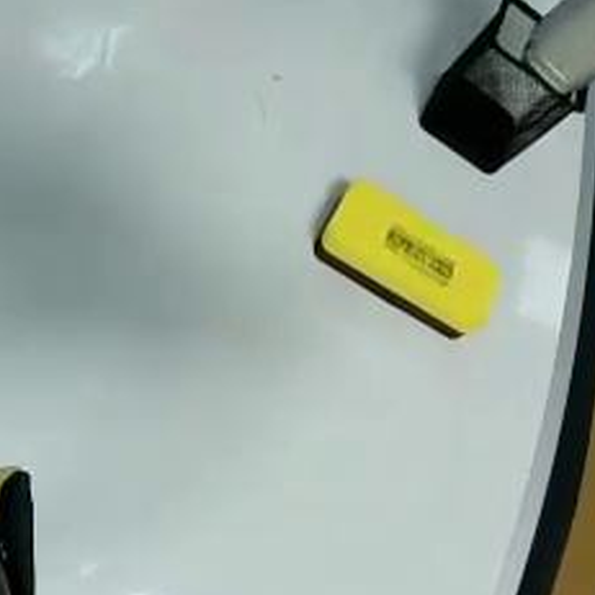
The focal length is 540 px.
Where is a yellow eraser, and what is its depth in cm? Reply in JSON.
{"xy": [379, 240], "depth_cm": 30.8}
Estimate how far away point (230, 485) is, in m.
0.248
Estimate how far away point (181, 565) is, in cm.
22.3
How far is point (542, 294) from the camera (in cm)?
37.2
